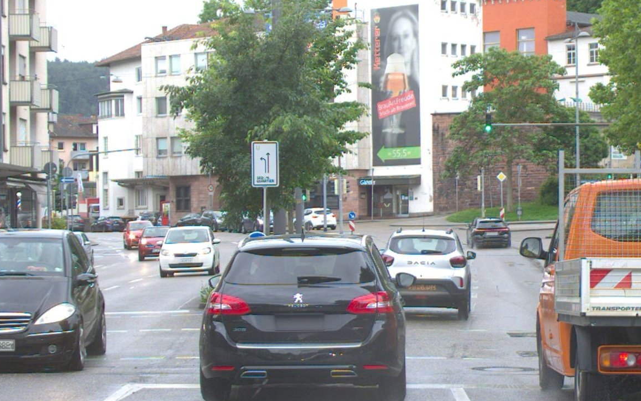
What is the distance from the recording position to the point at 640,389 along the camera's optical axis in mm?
13675

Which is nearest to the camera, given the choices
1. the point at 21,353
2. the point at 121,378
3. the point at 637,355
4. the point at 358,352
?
the point at 637,355

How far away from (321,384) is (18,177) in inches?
2583

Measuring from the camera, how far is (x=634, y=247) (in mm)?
15188

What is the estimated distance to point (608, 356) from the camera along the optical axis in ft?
43.9

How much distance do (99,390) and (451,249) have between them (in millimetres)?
14501

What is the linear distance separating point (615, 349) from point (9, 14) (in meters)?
67.2

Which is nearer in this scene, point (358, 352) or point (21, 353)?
point (358, 352)

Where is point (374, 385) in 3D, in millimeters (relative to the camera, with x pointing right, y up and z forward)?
(457, -1536, 15810)

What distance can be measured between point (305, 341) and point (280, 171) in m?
20.2

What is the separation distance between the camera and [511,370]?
20.8 metres

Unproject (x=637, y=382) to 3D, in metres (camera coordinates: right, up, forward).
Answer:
(2.21, -1.26, 13.11)

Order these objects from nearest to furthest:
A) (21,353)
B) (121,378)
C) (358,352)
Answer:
(358,352) < (121,378) < (21,353)

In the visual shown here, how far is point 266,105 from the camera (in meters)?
37.1

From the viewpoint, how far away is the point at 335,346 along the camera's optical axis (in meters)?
15.1

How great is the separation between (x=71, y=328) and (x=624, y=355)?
9.33 m

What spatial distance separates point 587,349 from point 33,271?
862 centimetres

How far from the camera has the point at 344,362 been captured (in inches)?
590

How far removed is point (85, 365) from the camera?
21.5 m

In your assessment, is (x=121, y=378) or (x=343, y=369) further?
(x=121, y=378)

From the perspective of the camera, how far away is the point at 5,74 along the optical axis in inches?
3054

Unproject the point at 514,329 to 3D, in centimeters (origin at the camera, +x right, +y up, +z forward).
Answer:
(297, -195, 2876)
